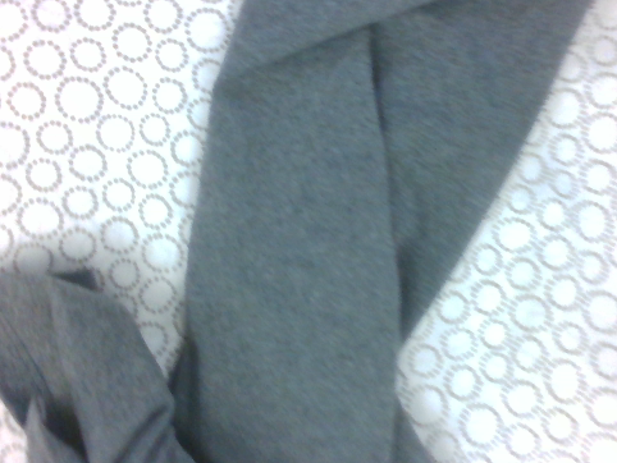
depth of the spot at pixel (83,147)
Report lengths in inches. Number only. 10.6
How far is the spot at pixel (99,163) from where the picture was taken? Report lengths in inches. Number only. 10.6
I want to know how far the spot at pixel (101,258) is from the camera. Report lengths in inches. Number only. 10.8
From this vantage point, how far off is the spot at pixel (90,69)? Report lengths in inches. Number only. 10.4
